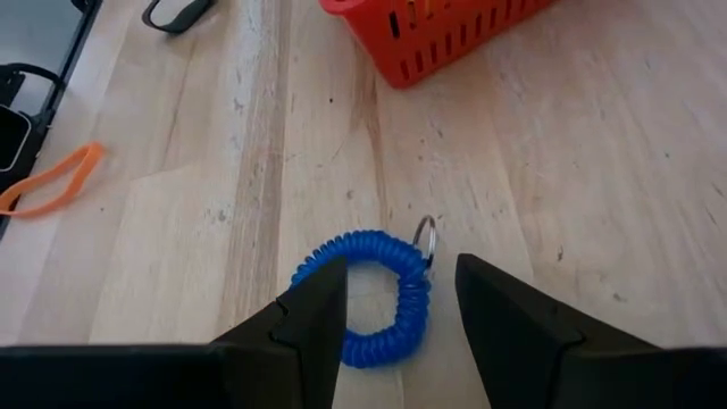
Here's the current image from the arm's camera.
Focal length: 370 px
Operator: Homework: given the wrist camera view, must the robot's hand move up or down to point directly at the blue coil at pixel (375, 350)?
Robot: down
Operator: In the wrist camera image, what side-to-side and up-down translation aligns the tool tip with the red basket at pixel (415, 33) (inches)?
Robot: right: 0.3in, up: 2.7in
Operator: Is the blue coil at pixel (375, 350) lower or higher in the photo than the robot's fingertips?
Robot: lower
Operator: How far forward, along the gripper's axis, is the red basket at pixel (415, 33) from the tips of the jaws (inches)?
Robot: 2.1in
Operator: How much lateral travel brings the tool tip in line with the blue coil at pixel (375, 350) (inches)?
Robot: left: 0.3in
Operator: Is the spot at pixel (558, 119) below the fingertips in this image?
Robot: no
